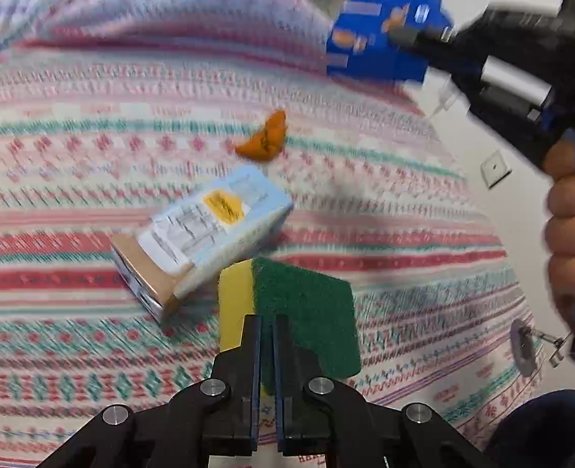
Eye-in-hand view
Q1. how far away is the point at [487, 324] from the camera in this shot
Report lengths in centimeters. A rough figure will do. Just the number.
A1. 32

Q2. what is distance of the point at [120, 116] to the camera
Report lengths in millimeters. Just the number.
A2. 251

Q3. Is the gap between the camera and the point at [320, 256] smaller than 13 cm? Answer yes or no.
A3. no

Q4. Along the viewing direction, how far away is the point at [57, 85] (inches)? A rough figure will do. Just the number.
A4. 9

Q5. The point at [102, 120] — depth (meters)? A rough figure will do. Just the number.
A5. 0.24

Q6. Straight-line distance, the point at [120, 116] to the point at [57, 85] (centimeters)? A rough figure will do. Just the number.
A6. 10

